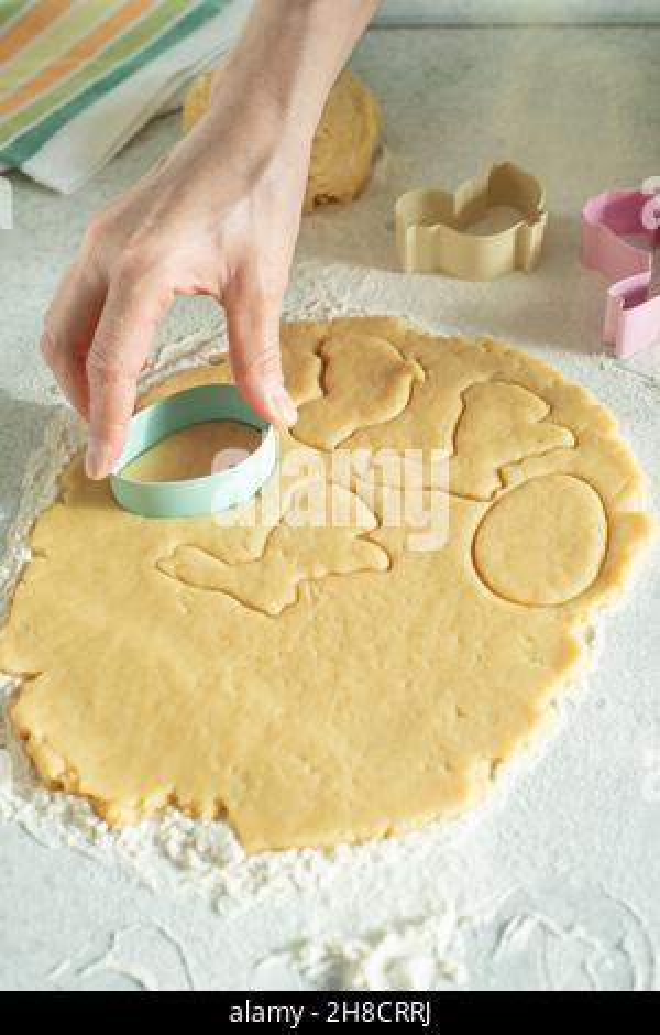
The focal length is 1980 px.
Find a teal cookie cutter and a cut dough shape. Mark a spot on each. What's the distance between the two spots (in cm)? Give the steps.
Teal cookie cutter: pixel (194, 487), depth: about 73.1 cm
Cut dough shape: pixel (282, 562), depth: about 72.1 cm
Gap in the image plane: about 4.3 cm
Depth gap = 73.1 - 72.1 = 1.0 cm
Straight-line distance = sqrt(gap in the image plane^2 + depth gap^2) = sqrt(4.3^2 + 1.0^2) = 4.4 cm
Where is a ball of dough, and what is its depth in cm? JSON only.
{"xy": [331, 137], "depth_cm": 85.0}
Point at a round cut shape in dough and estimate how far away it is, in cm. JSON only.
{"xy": [544, 540], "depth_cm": 71.9}
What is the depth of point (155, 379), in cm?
80.4
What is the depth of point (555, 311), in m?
0.822
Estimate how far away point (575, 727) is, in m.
0.675
